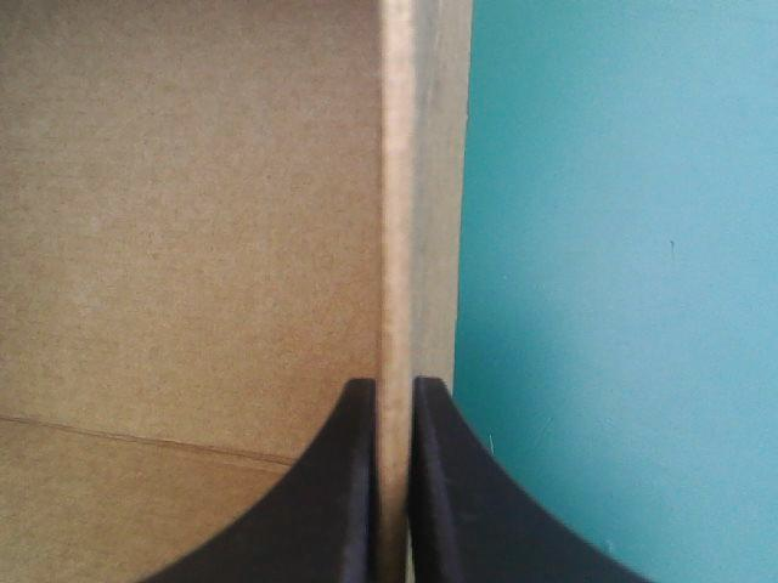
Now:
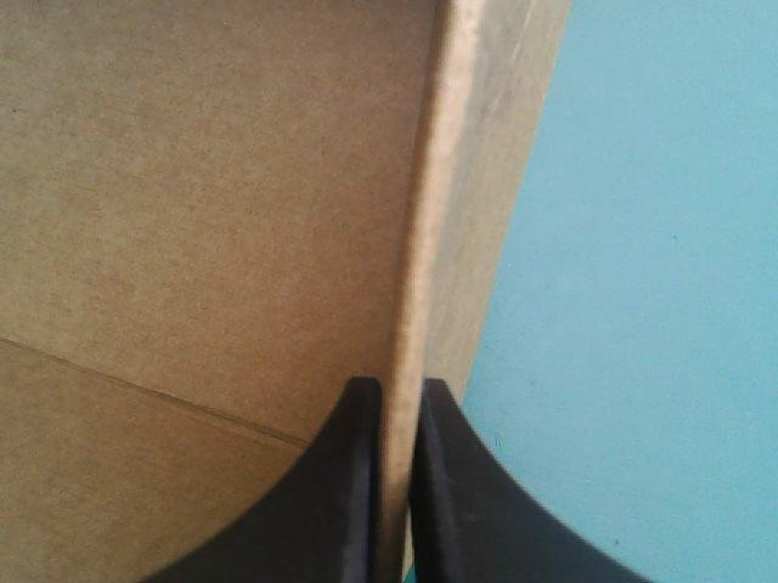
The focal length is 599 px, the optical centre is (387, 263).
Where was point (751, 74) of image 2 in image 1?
[731, 66]
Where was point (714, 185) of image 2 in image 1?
[691, 180]
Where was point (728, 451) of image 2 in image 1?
[709, 445]
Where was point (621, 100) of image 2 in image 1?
[596, 108]
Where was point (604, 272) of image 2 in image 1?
[580, 274]
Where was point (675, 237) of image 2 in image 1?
[651, 234]
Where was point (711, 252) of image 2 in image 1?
[689, 246]
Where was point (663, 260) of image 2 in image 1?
[638, 258]
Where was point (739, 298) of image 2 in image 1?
[720, 290]
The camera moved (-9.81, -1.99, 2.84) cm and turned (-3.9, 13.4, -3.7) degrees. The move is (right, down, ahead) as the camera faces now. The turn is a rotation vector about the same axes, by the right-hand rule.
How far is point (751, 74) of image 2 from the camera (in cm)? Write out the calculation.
Match in image 1: (731, 66)
Lens distortion: small
Without the rotation = (731, 66) rotated by (3.9, -13.4, 3.7) degrees = (581, 59)
Shift in x = 581 - 751 = -170 px
Pixels from centre = 581 - 387 = 194 px
Depth = (focal length * move right - pixels from centre * move ahead) / shift = (599 * (-9.81) - 194 * 2.84) / (-170) = (-5876.19 - 550.96) / (-170) = -6427.15 / (-170) = 37.8 cm
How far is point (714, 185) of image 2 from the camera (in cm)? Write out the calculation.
Match in image 1: (691, 180)
Lens distortion: small
Without the rotation = (691, 180) rotated by (3.9, -13.4, 3.7) degrees = (539, 161)
Shift in x = 539 - 714 = -175 px
Pixels from centre = 539 - 387 = 152 px
Depth = (focal length * move right - pixels from centre * move ahead) / shift = (599 * (-9.81) - 152 * 2.84) / (-175) = (-5876.19 - 431.68) / (-175) = -6307.87 / (-175) = 36.0 cm
